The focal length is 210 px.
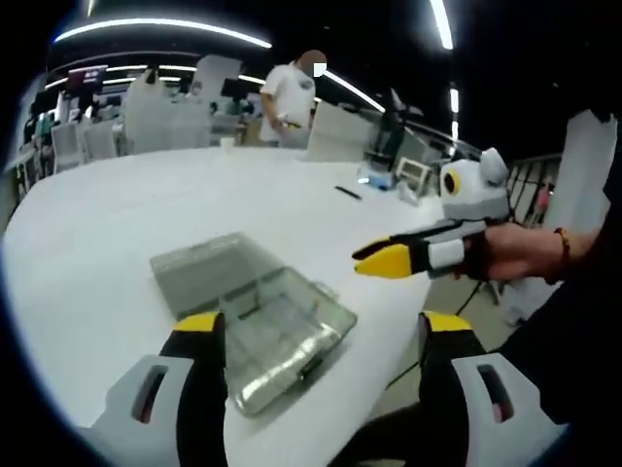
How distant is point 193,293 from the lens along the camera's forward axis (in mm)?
202

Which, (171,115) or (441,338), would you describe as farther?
(171,115)

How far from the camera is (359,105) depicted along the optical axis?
454.0 centimetres

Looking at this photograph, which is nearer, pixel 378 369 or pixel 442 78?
pixel 378 369

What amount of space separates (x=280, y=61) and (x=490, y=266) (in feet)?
17.220

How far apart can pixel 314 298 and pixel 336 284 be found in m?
0.087

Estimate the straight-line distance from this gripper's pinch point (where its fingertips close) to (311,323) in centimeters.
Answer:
14.5

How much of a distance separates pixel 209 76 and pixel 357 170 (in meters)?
4.732

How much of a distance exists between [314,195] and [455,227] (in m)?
0.517

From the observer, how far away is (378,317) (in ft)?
0.927

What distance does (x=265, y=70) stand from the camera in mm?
3766

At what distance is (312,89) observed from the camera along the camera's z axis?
149.6 cm

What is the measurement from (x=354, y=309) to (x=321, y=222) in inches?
10.47

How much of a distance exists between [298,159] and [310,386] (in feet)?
3.846

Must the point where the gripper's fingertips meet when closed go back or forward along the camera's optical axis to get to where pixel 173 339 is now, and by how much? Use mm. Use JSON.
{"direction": "back", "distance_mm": 65}

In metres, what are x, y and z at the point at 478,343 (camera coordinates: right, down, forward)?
(0.073, 0.054, 0.061)

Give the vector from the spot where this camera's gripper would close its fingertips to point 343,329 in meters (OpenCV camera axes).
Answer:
(0.028, 0.060, 0.077)

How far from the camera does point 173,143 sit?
0.881 m

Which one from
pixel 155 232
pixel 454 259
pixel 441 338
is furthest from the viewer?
pixel 155 232

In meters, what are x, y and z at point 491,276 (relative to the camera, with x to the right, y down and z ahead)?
(0.202, 0.059, 0.175)

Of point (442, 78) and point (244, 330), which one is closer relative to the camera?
point (244, 330)

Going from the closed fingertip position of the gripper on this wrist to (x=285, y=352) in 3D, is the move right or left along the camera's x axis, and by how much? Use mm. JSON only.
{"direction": "left", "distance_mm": 36}

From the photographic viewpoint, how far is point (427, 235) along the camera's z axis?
8.60 inches

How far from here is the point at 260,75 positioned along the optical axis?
3857 millimetres

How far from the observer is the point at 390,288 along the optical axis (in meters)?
0.350

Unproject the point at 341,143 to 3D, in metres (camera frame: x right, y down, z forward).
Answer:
(0.152, -0.566, 1.332)

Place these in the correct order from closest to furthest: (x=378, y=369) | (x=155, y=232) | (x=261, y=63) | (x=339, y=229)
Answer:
(x=378, y=369) → (x=155, y=232) → (x=339, y=229) → (x=261, y=63)
